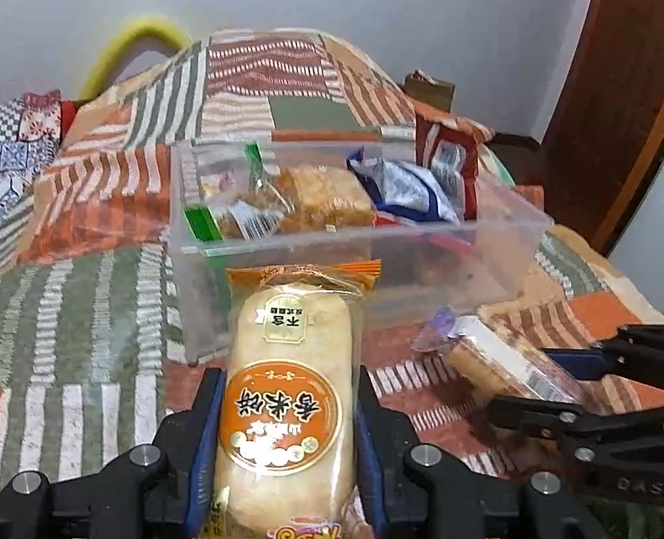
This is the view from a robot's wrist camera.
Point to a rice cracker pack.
[290, 412]

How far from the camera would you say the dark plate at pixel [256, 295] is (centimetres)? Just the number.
No dark plate visible

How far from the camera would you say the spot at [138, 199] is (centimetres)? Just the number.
33.7

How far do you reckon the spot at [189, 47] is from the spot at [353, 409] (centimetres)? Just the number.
73.4

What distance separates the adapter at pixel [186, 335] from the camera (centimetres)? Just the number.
Not in the image

